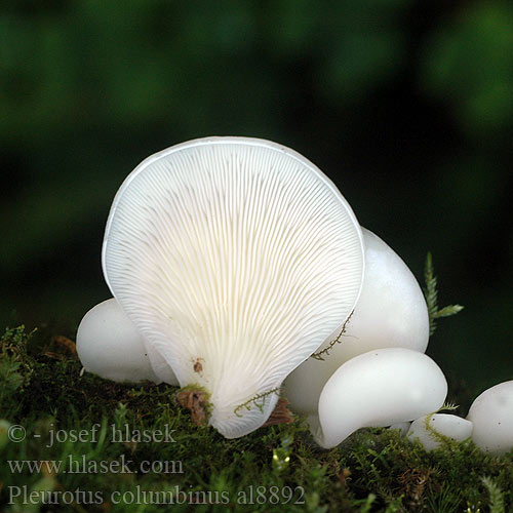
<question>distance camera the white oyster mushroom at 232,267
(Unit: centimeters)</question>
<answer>Looks like 20.1 centimeters.</answer>
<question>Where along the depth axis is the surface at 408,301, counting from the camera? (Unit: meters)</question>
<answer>Maybe 0.219 meters.</answer>
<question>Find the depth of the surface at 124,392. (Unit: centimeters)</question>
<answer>Depth: 21.3 centimeters.</answer>
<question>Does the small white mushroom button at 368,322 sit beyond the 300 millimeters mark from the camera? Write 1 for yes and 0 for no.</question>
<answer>0</answer>
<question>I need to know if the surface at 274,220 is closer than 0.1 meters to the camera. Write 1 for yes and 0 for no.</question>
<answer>0</answer>
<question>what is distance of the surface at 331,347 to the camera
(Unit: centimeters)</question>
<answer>It's about 21.7 centimeters away.</answer>
